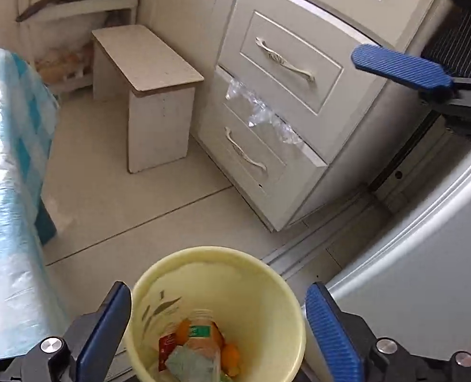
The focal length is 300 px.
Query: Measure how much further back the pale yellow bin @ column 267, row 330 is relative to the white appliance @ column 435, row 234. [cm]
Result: Something like 16.9 cm.
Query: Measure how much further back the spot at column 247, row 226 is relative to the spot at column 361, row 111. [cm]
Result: Something like 33.2 cm.
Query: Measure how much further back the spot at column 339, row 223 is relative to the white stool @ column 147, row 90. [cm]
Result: Something like 28.4 cm.
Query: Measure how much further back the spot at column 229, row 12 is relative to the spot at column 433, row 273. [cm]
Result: Something like 28.0 cm.
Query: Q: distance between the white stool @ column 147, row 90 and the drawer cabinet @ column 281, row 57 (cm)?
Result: 27.9 cm
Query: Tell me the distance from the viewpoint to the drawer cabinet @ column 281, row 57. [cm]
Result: Maybe 45.8 cm.
